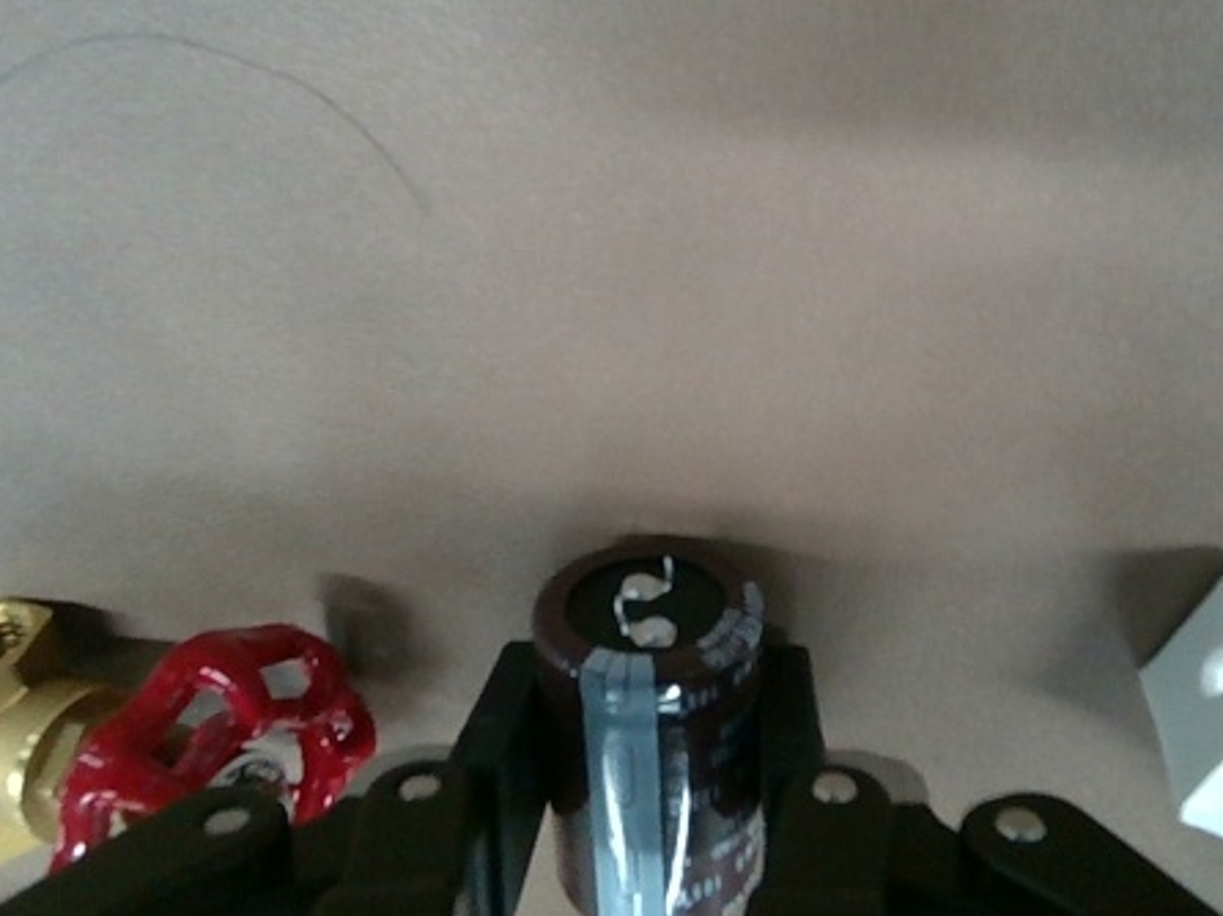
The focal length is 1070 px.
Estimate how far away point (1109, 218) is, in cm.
12.9
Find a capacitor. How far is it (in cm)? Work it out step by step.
Location: (645, 629)
Endpoints: (558, 739), (755, 739)
Size in the image = 755 - 558 = 197 px
Real size ≈ 2.5 cm
Depth = focal length · real size / size in the image = 1070 · 2.5 / 197 = 13.6 cm
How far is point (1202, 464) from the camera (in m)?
0.139
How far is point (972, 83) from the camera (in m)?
0.125
